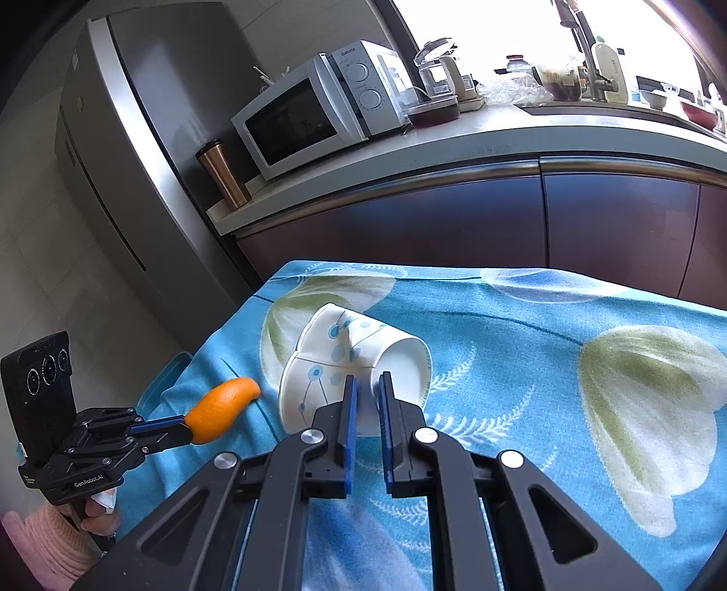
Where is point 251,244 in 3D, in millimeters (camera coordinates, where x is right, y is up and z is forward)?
(-297, 184, 670)

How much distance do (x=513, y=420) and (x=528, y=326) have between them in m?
0.065

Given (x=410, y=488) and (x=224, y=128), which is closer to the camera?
(x=410, y=488)

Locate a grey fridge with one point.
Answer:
[136, 159]

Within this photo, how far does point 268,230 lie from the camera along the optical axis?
0.611 metres

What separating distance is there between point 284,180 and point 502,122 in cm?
51.0

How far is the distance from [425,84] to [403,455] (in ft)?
3.143

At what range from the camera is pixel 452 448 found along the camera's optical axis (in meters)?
0.070

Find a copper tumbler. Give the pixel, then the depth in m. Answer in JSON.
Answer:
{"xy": [225, 175], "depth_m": 0.590}

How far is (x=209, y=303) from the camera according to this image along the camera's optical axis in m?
0.803

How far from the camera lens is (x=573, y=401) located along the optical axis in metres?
0.121

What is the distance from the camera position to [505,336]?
0.168 m

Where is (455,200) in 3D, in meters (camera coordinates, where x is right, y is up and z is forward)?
(0.147, 0.186, 0.409)

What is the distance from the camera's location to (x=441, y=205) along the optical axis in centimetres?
42.5

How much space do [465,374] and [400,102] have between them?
63.2 centimetres

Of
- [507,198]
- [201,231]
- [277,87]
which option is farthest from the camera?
[201,231]

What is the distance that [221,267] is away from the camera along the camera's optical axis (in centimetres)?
69.8

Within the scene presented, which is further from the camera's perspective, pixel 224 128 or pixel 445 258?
pixel 224 128

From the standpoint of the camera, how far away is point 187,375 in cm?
30.1
